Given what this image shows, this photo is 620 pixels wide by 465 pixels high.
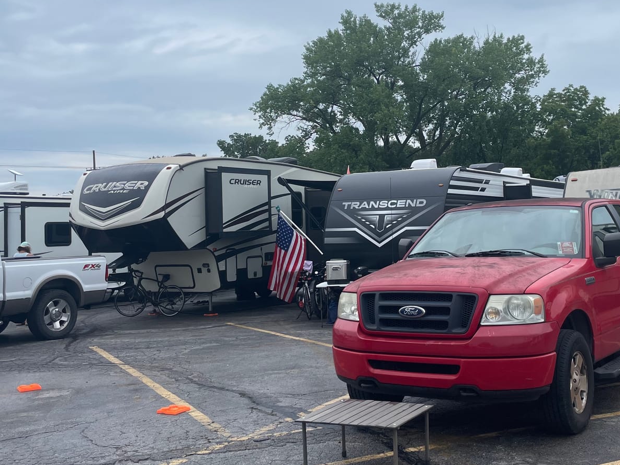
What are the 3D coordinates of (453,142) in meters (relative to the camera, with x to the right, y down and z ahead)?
(8.34, -5.25, 46.81)

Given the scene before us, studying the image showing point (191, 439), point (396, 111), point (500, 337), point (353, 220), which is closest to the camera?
point (500, 337)

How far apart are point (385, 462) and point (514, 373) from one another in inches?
43.4

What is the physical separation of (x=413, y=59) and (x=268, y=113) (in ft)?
30.8

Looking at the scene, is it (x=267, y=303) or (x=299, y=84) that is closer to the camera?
(x=267, y=303)

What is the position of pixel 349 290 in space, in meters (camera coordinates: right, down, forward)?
(0.32, 0.46, 6.55)

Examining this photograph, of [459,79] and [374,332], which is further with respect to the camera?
[459,79]

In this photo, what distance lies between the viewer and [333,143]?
45.1 metres

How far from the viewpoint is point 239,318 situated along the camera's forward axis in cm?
1636

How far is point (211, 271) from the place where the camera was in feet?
53.8

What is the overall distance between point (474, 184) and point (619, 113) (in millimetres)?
35949

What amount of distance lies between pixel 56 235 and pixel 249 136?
134ft

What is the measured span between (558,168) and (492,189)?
89.8 ft

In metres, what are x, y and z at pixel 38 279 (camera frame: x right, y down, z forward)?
(-4.33, 0.74, 13.49)

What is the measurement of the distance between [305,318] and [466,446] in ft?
31.9

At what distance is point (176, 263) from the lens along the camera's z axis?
1674 centimetres

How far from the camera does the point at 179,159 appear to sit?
15.8m

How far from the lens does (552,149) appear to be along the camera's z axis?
135 ft

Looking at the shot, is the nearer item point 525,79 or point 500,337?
point 500,337

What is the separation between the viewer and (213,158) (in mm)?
16062

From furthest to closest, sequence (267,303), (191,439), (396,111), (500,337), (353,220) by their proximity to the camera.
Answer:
(396,111)
(267,303)
(353,220)
(191,439)
(500,337)

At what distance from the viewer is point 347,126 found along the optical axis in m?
46.8

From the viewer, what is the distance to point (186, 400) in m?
8.29
